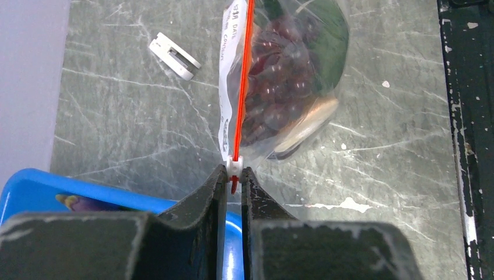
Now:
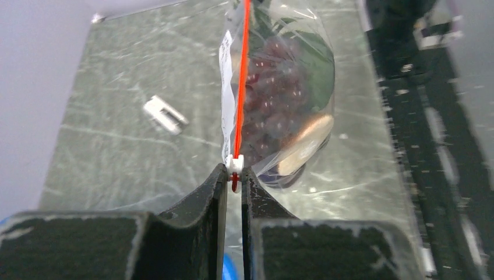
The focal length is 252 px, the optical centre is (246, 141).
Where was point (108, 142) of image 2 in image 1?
[114, 88]
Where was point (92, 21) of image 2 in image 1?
out of view
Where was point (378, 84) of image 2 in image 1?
[438, 16]
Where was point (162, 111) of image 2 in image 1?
[170, 51]
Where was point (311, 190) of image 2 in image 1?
[341, 147]
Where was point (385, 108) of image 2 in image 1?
[443, 49]
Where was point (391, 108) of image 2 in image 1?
[450, 49]
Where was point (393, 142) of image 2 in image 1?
[448, 92]
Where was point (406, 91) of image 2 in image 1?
[474, 25]
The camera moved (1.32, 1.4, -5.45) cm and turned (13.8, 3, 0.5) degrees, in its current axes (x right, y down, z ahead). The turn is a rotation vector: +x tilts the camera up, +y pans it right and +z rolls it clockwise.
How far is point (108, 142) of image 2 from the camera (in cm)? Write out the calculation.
Same point in image 1: (114, 88)
Lens distortion: small
Without the rotation = (114, 88) rotated by (-13.8, -3, -0.5) degrees = (99, 150)
Disparity in x = 99 - 108 = -9 px, too small to triangulate
Estimated depth: about 54.9 cm
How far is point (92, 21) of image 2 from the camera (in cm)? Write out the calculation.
Same point in image 1: out of view, so can't triangulate
Estimated depth: about 73.2 cm
